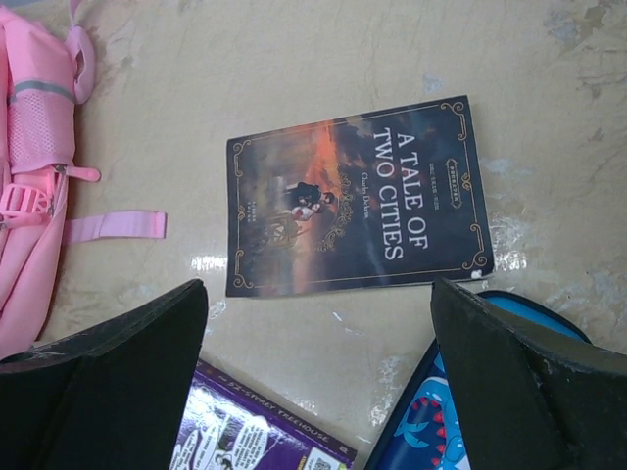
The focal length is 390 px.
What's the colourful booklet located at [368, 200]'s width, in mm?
Around 143mm
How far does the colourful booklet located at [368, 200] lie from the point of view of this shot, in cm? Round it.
Around 31cm
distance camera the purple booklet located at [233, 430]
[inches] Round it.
Around 12in
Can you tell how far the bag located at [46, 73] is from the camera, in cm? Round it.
Around 39cm
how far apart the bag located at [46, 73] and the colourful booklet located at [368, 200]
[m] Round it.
Around 0.36m
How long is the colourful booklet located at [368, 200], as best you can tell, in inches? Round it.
Around 8in
